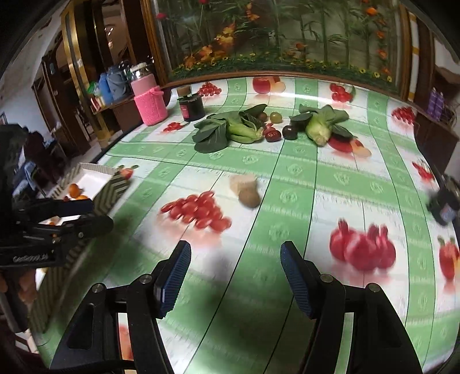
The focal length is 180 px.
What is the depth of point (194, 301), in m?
0.14
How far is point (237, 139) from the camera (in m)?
0.29
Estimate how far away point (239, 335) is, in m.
0.11
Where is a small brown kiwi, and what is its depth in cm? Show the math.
Location: (248, 196)
Opposite edges: (240, 202), (258, 194)
Span in pixels = √((258 - 240)² + (202 - 194)²) = 20 px
Actual span ≈ 2.2 cm
Distance = focal length · actual span / span in pixels = 180 · 2.2 / 20 = 19.8 cm
